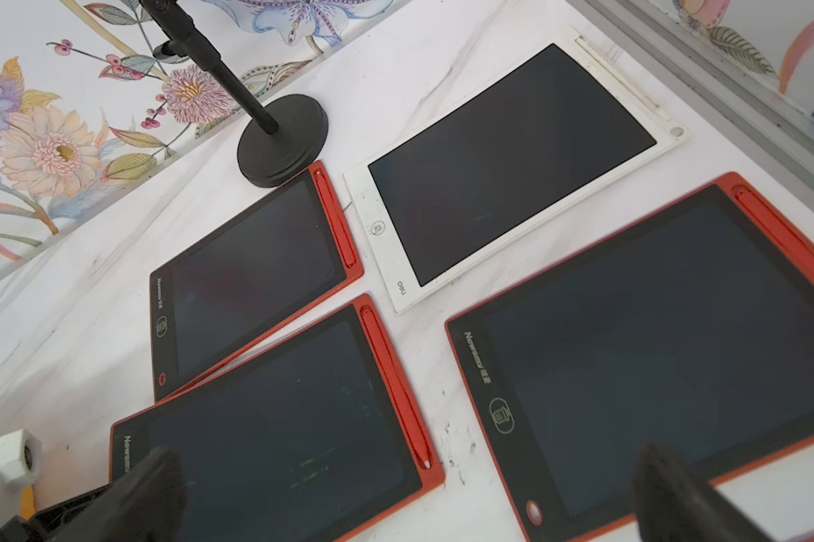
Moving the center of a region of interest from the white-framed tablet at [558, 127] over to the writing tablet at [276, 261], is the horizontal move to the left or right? Left.
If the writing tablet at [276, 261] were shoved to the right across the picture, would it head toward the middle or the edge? The middle.
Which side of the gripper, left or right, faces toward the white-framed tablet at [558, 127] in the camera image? Right.
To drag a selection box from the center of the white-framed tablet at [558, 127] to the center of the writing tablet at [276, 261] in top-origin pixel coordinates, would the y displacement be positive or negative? Positive.
